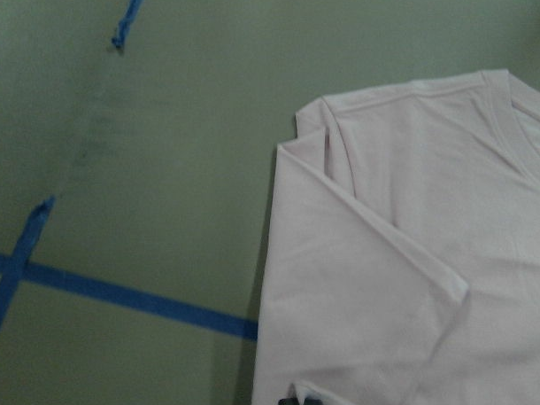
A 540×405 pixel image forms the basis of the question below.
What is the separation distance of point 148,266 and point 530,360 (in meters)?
0.235

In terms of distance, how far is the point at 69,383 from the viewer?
0.212m

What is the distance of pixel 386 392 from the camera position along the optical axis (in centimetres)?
22.9

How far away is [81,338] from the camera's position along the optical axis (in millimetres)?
220

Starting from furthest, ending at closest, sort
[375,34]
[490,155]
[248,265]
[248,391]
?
[375,34] > [490,155] > [248,265] > [248,391]

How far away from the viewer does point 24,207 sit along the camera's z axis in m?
0.238

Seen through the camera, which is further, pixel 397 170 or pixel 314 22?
pixel 314 22

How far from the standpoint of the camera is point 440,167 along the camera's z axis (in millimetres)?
287

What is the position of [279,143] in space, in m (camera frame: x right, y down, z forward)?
(0.006, -0.040, 0.276)

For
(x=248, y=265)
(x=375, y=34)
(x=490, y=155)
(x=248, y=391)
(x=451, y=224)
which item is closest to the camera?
(x=248, y=391)

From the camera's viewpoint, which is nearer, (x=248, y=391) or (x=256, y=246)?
(x=248, y=391)

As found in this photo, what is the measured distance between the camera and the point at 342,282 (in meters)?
0.247

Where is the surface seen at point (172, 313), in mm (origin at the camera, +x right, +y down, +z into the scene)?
(-55, 62, 231)

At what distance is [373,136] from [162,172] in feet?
0.477

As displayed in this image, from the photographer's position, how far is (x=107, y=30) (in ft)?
0.938

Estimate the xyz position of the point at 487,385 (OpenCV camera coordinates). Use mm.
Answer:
(127, 107, 239)

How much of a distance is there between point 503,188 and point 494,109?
0.213 feet

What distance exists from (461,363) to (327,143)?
0.159 meters

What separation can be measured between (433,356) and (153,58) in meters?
0.262

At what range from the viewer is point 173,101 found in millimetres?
275

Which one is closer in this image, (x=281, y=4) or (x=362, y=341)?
(x=362, y=341)

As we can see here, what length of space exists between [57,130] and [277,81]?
0.148 metres

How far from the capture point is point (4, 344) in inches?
8.43
